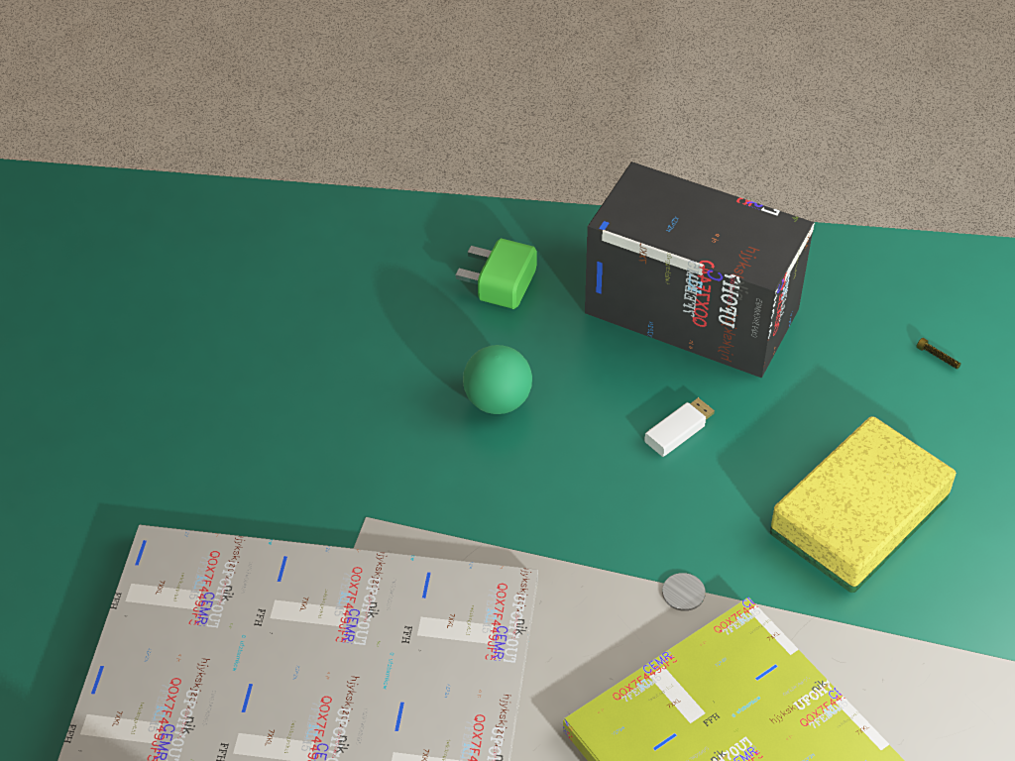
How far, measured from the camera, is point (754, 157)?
7.310 feet

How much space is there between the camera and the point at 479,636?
3.009 feet

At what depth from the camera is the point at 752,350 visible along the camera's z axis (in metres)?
1.034

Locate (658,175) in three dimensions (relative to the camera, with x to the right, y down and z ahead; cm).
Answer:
(9.6, -13.0, 105.1)

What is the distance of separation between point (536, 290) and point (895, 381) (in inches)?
9.43

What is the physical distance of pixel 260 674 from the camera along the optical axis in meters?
0.904

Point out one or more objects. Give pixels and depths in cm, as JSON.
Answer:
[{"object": "coin", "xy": [683, 592], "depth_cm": 94.6}, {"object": "box", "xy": [696, 268], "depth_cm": 100.5}]

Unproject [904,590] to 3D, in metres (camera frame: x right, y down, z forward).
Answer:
(0.227, 0.120, 0.947)

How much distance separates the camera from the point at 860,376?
1.049 metres

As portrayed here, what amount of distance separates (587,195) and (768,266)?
1.200 meters

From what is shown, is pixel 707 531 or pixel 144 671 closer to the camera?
pixel 144 671

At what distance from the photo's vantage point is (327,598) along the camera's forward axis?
934 mm

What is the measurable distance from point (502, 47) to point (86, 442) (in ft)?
4.843

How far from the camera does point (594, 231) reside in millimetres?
1025

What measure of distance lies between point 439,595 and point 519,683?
2.84 inches

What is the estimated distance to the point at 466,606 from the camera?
0.930m

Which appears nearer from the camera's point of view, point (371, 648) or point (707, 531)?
point (371, 648)
